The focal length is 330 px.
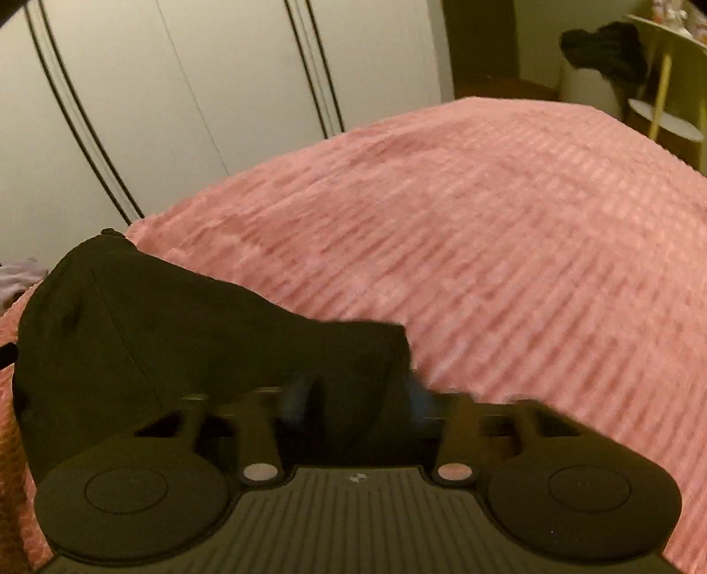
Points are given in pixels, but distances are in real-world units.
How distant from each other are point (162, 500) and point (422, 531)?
0.045 metres

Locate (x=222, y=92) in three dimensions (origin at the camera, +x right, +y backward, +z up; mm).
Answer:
(-457, -975, 757)

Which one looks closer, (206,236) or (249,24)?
(206,236)

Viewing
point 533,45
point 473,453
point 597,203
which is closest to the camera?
point 473,453

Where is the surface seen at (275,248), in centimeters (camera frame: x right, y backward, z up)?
(-5.0, -21.7, 3.6)

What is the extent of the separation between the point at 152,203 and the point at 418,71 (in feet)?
3.946

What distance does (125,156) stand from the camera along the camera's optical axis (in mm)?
1002

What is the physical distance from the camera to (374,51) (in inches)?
39.16

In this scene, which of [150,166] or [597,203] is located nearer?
[597,203]

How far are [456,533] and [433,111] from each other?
0.363 metres

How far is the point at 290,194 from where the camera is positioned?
253mm

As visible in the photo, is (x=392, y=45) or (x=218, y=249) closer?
(x=218, y=249)

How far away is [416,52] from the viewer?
1029 mm

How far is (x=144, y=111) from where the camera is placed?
2.983 ft

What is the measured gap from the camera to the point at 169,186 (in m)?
1.165

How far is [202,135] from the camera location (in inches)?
42.08

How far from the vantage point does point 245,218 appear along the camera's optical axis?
241mm

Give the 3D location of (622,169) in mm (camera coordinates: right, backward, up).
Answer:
(230, -202, 114)

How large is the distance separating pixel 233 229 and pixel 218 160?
1.143 metres

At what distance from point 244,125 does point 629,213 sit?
1257 mm

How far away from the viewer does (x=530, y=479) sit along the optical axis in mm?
52

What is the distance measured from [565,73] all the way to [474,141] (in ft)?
5.936

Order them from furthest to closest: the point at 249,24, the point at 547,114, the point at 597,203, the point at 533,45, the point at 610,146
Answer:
1. the point at 533,45
2. the point at 249,24
3. the point at 547,114
4. the point at 610,146
5. the point at 597,203
